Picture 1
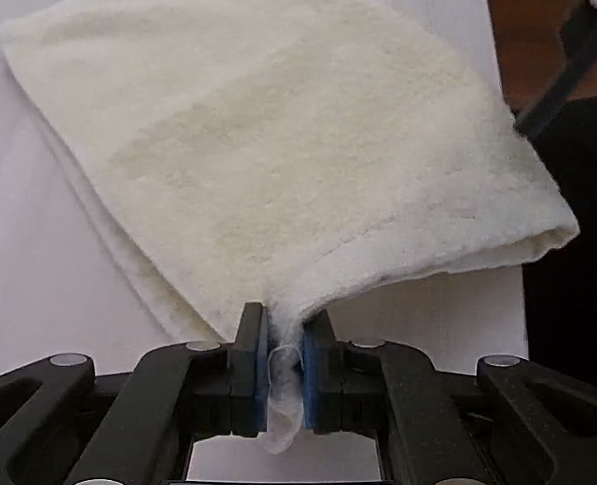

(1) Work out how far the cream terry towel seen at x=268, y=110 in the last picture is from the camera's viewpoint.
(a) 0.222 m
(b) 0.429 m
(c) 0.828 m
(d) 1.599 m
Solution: (a) 0.222 m
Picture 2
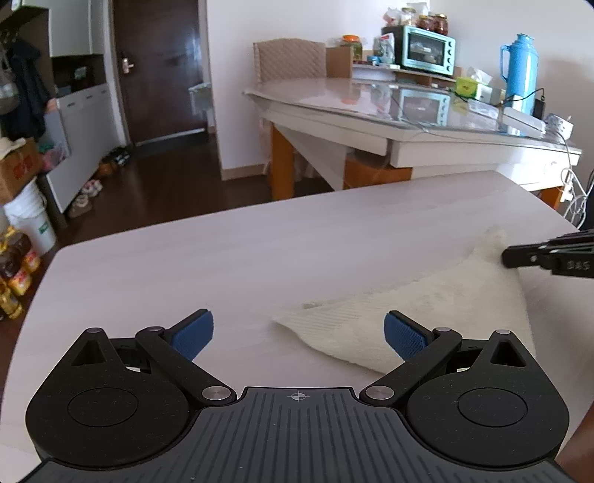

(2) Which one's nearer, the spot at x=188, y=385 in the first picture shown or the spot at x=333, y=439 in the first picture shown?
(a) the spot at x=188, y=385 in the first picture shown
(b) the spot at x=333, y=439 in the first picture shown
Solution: (a) the spot at x=188, y=385 in the first picture shown
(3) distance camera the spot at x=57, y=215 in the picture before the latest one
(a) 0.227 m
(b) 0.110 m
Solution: (a) 0.227 m
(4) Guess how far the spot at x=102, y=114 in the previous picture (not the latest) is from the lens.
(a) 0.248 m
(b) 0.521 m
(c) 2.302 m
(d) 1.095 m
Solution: (a) 0.248 m
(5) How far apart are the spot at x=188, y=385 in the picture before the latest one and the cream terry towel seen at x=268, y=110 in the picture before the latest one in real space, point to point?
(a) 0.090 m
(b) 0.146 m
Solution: (b) 0.146 m
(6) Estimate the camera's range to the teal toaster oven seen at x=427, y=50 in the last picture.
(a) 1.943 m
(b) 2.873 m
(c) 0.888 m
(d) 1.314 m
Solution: (d) 1.314 m
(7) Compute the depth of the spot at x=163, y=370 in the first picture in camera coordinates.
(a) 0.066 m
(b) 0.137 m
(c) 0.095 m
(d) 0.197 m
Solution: (c) 0.095 m
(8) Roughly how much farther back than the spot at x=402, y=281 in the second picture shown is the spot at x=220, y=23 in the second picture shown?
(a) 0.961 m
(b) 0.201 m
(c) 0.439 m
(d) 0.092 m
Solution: (a) 0.961 m
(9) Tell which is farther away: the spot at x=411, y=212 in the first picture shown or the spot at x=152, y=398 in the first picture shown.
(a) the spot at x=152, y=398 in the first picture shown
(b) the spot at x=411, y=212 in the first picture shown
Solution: (b) the spot at x=411, y=212 in the first picture shown
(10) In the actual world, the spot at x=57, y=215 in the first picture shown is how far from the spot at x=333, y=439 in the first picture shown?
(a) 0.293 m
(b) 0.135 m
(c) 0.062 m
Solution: (b) 0.135 m
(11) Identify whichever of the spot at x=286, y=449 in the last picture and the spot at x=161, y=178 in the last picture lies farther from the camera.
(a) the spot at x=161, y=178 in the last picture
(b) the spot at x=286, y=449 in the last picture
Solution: (a) the spot at x=161, y=178 in the last picture
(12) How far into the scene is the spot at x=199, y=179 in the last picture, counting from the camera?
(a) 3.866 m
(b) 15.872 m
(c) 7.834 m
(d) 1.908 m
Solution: (d) 1.908 m
